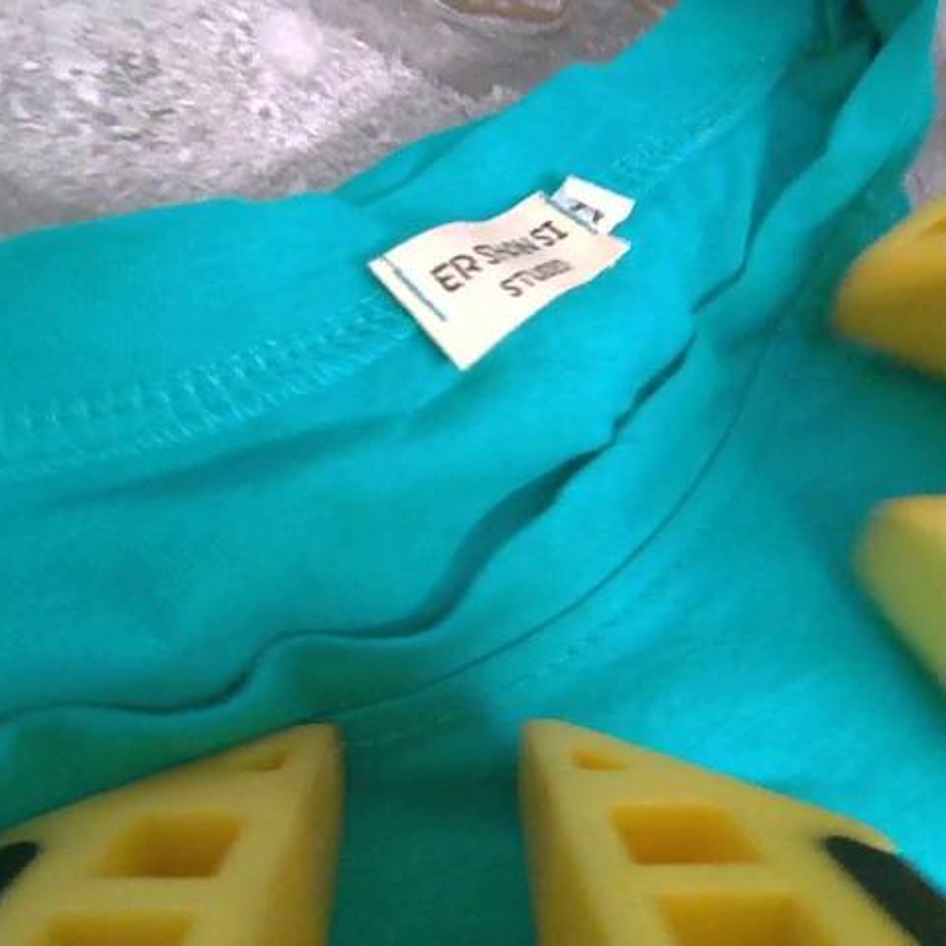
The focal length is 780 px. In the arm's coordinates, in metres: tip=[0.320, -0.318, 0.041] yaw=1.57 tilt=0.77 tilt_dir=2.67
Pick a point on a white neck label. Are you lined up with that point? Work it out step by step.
White neck label: at (497, 272)
Spot straight below the gripper: (415, 762)
Error right in the image: about 0.009 m
Error up in the image: about 0.063 m
Image right, in the arm's axes = (cos(yaw), sin(yaw)) = (cos(1.57), sin(1.57)) = (0.001, 1.000)
Image up, in the arm's axes = (-sin(yaw), cos(yaw)) = (-1.000, 0.001)
Move = error right * image right + error up * image up = 0.009 * (0.001, 1.000) + 0.063 * (-1.000, 0.001) = (-0.063, 0.009) m
New position = tip + move = (0.320, -0.318) + (-0.063, 0.009) = (0.257, -0.309) m
Distance to move = sqrt((-0.063)^2 + 0.009^2) = 0.064 m
Lined up (within 0.02 m)? 0.064 >= 0.02, so no
